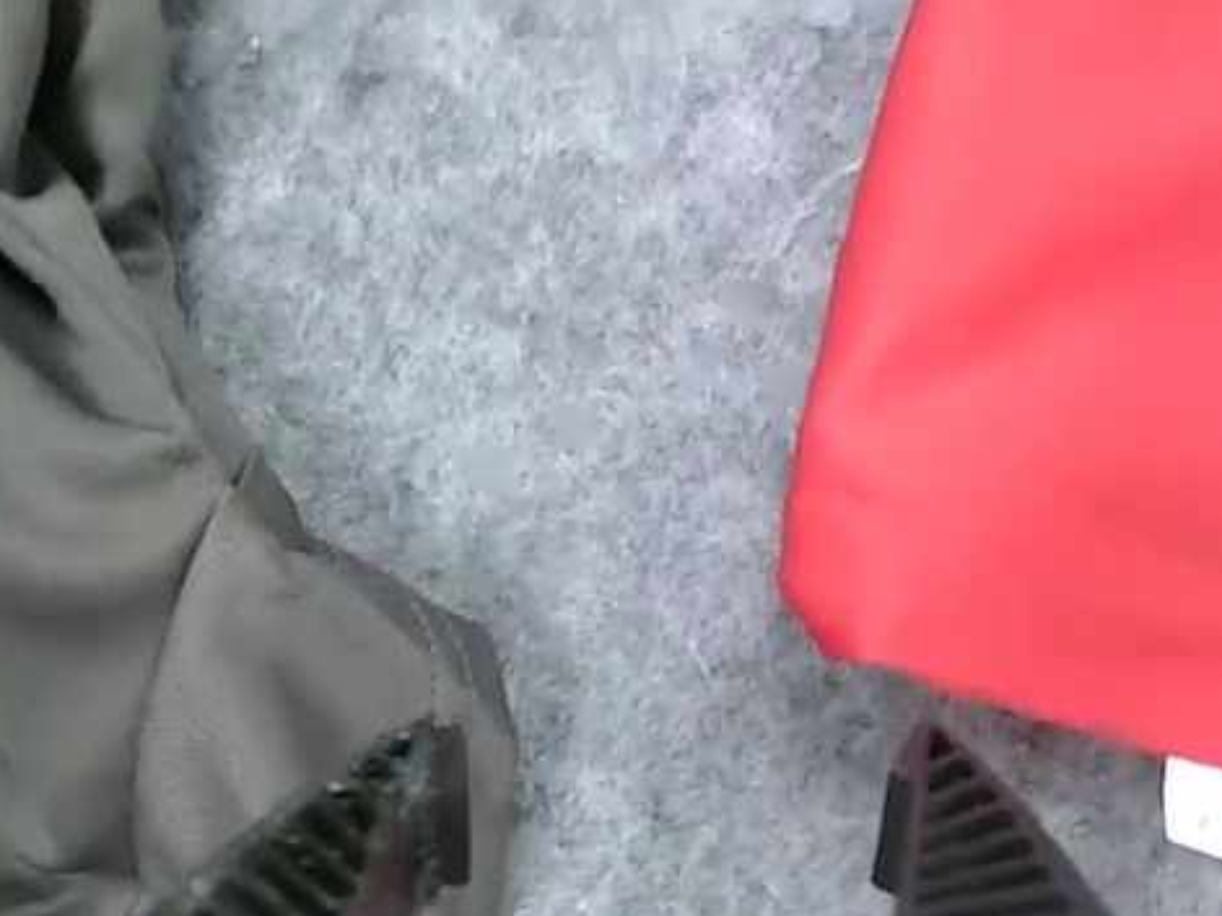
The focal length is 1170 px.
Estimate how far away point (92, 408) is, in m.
0.160
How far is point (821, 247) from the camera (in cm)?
20.6
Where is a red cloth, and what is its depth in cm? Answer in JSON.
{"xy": [1088, 504], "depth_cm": 18.5}
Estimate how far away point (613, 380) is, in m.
0.200
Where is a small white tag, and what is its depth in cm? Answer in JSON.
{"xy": [1205, 797], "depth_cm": 19.6}
